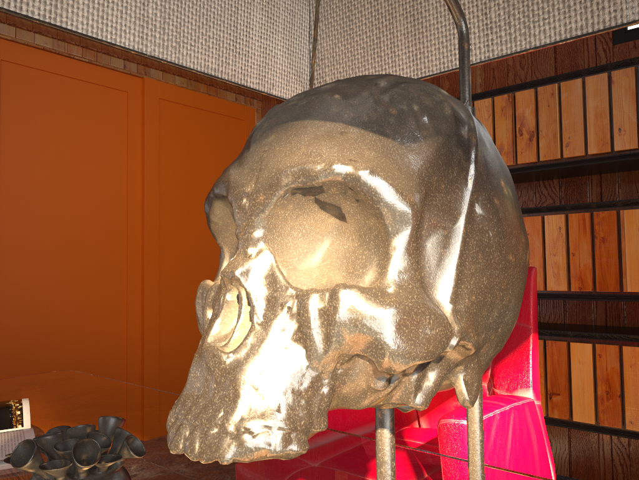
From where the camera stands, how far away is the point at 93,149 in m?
2.97

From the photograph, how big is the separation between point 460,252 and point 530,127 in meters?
2.35

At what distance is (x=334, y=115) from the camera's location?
20 cm

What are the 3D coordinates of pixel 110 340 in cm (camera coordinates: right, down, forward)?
(-113, 54, 300)

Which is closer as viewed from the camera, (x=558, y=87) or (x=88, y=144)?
(x=558, y=87)

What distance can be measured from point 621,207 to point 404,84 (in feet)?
7.32

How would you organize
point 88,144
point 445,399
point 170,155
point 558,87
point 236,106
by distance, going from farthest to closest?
point 236,106 > point 170,155 > point 88,144 > point 558,87 > point 445,399

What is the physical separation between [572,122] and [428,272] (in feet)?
7.58

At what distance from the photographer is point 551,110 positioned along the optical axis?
7.51 ft

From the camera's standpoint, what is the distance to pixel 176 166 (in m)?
3.33

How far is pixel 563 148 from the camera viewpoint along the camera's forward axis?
2.26 metres

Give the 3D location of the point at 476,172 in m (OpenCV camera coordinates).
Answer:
(0.06, -0.03, 0.21)

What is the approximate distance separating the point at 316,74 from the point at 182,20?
0.13m

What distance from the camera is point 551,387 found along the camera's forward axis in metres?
2.26

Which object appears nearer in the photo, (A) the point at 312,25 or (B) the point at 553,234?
(A) the point at 312,25

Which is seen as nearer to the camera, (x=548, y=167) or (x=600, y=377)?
(x=600, y=377)

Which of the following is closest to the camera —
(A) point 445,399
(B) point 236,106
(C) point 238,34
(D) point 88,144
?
(C) point 238,34

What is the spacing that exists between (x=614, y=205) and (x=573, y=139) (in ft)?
1.02

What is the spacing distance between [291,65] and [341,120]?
0.86ft

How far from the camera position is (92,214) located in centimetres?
295

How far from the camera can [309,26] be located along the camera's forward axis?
0.46 m

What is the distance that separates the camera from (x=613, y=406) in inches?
83.1

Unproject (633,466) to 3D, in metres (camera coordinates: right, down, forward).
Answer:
(1.33, 0.96, 2.34)
